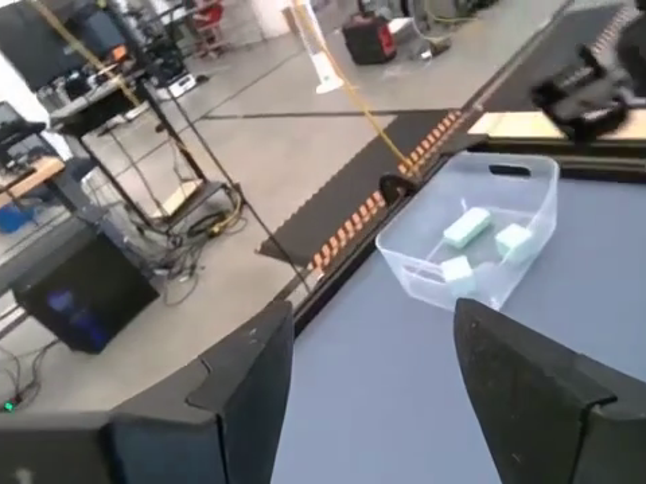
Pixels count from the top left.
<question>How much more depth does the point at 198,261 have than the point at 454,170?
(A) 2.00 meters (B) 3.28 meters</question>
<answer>(A)</answer>
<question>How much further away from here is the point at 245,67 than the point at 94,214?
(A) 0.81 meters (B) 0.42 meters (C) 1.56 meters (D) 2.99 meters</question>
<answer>(D)</answer>
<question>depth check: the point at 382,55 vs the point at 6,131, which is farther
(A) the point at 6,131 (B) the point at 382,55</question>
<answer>(B)</answer>
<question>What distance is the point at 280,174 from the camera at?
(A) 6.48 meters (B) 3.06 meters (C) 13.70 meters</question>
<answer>(B)</answer>
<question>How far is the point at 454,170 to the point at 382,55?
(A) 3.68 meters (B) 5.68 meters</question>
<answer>(A)</answer>
